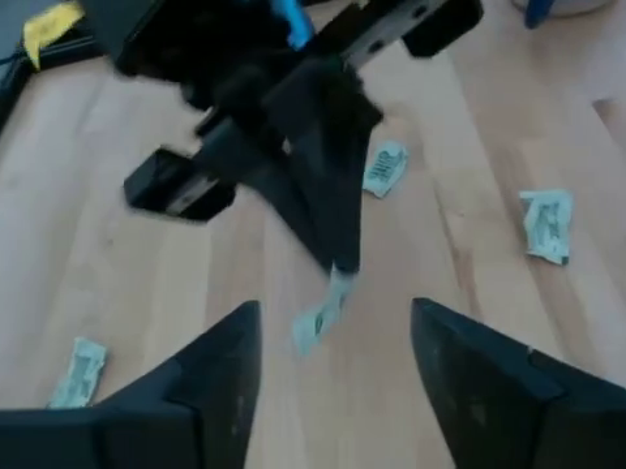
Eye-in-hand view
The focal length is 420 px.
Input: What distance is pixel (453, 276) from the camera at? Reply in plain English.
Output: The distance from the camera to pixel (453, 276) is 11.7 inches.
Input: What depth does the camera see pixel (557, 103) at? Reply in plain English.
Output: Pixel (557, 103) appears at a camera distance of 14.4 inches.
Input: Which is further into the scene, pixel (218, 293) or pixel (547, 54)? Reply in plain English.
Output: Between pixel (218, 293) and pixel (547, 54), the object deeper in the scene is pixel (547, 54).
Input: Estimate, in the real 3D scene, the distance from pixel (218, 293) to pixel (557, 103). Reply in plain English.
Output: Straight-line distance, pixel (218, 293) to pixel (557, 103): 12.7 inches.
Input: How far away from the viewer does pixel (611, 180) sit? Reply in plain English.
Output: The camera depth at pixel (611, 180) is 12.4 inches.
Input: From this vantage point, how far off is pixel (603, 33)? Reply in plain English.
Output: From the lens, pixel (603, 33) is about 15.8 inches away.
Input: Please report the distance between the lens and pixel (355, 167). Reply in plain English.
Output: By my estimate, pixel (355, 167) is 7.1 inches from the camera.
